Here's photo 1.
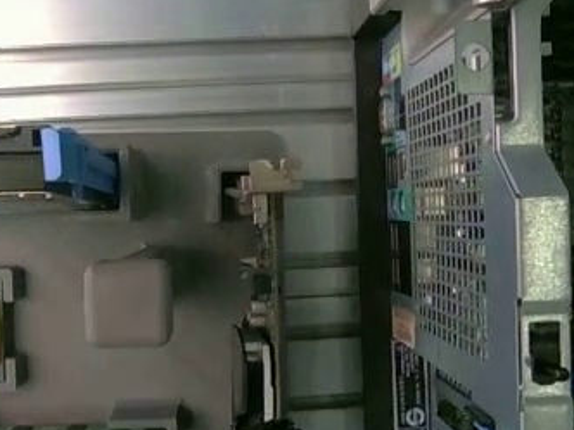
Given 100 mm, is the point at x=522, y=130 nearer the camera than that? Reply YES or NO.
NO

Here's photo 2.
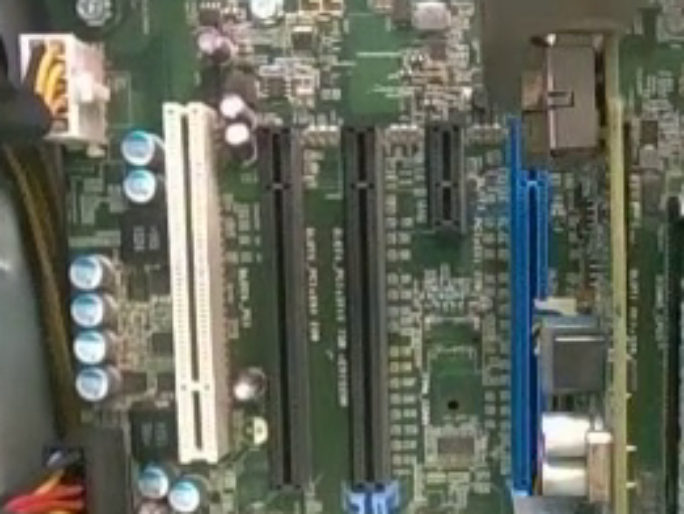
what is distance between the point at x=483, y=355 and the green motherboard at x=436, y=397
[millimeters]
Roughly 16 mm

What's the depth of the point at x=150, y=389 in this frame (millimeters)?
Roughly 271 mm

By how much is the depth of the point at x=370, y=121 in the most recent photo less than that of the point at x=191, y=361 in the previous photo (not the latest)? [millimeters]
104 mm

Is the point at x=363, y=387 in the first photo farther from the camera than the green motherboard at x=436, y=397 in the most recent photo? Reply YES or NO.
YES

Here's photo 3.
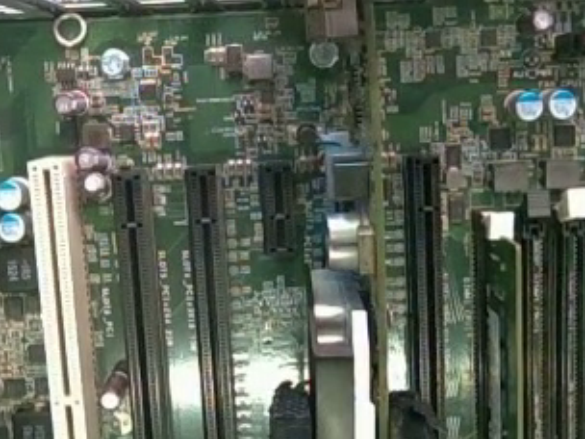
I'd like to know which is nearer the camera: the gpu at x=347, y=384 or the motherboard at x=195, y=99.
The gpu

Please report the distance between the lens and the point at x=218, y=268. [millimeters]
Roughly 220 mm

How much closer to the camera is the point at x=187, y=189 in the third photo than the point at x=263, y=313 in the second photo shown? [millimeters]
51 mm

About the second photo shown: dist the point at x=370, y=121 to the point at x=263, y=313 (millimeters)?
Roughly 55 mm

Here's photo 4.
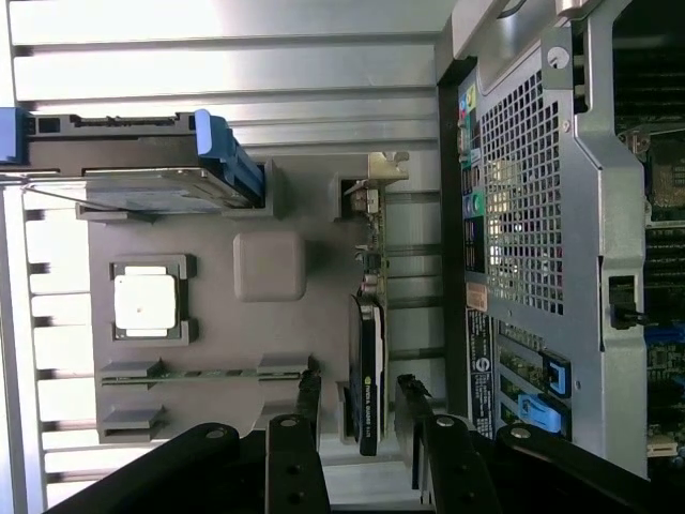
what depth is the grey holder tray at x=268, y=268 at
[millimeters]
Roughly 172 mm

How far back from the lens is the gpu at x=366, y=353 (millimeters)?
Roughly 239 mm

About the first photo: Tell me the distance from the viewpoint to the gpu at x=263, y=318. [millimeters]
Roughly 302 mm

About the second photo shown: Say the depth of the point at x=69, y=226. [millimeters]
Roughly 273 mm

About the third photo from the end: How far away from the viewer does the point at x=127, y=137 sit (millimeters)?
Roughly 265 mm

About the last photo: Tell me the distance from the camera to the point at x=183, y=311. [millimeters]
Roughly 304 mm

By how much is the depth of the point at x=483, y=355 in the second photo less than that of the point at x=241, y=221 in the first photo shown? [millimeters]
110 mm

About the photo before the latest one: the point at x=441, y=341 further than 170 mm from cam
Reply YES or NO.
YES

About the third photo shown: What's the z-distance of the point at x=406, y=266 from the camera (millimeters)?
Roughly 219 mm

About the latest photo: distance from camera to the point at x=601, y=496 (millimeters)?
Roughly 80 mm

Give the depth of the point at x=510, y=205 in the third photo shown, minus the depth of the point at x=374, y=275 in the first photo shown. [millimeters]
-147 mm

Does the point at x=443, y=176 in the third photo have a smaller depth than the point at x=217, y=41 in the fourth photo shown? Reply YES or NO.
YES

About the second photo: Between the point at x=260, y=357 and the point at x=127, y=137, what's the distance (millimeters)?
Roughly 62 mm

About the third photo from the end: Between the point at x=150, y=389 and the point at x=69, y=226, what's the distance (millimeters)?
Roughly 45 mm

